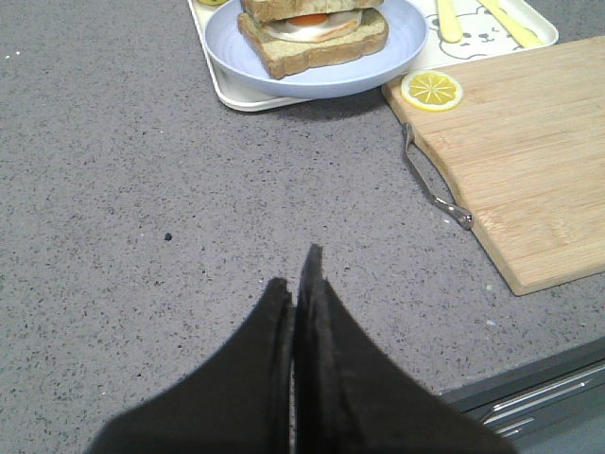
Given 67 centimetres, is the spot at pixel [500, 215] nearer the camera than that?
yes
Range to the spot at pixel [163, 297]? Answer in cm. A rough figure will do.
Approximately 32 centimetres.
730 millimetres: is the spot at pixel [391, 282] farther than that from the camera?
no
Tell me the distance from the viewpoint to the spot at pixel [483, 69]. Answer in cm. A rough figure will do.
I'd say 46 centimetres.
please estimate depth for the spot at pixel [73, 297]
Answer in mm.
Its depth is about 323 millimetres.
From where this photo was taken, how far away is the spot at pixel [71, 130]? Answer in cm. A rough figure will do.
The spot at pixel [71, 130] sits about 43 centimetres away.
